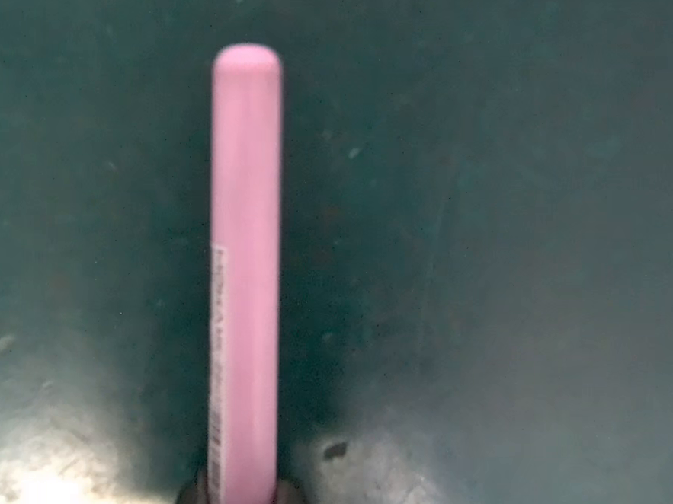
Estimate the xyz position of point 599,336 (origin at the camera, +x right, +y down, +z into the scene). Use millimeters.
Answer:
(46, 14, 105)

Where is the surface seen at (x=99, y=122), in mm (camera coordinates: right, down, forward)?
(-39, -20, 78)

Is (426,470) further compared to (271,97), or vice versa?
(426,470)

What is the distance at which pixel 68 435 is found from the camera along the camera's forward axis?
8.9 centimetres

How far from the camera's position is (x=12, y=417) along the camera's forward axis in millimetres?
86

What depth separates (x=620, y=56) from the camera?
94 millimetres

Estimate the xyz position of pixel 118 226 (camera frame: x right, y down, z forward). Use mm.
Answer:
(-37, -4, 83)

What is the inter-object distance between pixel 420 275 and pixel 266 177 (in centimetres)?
3.4

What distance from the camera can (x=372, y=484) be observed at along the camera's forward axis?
10.3cm

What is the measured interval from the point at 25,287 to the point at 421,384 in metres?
0.073

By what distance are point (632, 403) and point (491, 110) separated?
5.9 centimetres

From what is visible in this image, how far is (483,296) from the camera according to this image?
0.099 meters

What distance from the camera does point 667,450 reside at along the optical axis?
11.3cm

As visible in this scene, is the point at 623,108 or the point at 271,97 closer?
the point at 271,97

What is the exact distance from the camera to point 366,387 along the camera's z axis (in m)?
0.098

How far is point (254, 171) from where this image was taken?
7.6cm

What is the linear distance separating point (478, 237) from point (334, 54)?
0.039 metres

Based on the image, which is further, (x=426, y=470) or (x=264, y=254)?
(x=426, y=470)

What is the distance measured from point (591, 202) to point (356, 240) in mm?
41

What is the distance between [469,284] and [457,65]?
36mm

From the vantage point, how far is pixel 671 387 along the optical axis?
0.110 m
